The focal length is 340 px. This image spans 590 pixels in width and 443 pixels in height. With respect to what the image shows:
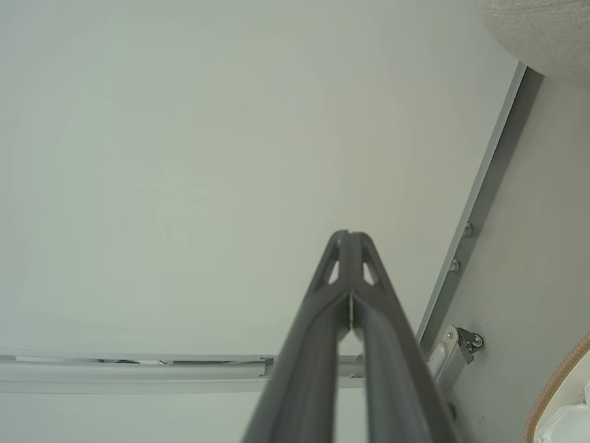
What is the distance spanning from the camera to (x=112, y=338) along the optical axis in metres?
0.879

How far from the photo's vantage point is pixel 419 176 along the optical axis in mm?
675

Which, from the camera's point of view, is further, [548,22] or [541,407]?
[541,407]

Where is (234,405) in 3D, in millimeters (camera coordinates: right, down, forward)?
(-129, 406, 762)

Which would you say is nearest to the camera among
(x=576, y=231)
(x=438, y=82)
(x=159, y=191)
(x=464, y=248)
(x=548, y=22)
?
(x=548, y=22)

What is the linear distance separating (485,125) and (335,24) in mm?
349

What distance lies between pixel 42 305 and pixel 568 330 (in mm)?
1070

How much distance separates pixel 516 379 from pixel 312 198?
54.8cm

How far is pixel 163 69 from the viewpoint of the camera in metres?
0.583

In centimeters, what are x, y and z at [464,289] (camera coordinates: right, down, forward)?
(43.8, 17.6, 81.9)

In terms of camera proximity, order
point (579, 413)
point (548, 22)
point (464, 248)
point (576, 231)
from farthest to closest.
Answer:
point (464, 248) > point (576, 231) > point (579, 413) > point (548, 22)

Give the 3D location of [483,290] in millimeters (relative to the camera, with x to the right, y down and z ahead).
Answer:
(444, 164, 737)

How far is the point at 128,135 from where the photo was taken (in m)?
0.636

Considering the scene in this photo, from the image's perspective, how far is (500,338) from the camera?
668 mm

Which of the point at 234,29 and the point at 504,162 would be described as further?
the point at 504,162

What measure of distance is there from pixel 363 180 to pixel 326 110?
0.533 feet

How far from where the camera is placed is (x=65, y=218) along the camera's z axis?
2.338 feet

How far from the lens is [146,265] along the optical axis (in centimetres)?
77.4

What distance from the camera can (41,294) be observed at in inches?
31.57

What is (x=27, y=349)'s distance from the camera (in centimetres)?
88.5

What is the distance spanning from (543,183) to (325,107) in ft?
1.448

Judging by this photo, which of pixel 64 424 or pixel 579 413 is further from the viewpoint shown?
pixel 64 424

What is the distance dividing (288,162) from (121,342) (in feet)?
2.064
